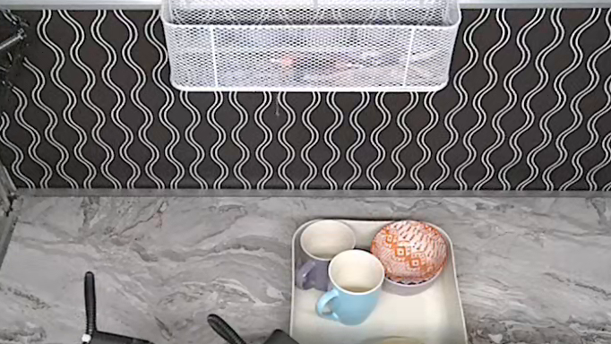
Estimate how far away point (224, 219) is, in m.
1.186
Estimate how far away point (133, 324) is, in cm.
105.2
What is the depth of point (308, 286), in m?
1.065
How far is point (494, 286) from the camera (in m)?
1.100
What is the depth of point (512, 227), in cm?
118.2
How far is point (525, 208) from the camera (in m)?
1.206
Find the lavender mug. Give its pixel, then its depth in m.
(314, 276), 1.057 m
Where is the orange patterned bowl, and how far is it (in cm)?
(408, 251), 108.6 cm
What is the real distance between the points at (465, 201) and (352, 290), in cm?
37.8
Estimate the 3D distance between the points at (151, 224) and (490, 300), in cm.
59.2
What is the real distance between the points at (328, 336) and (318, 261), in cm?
11.8
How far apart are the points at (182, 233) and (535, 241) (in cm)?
61.7
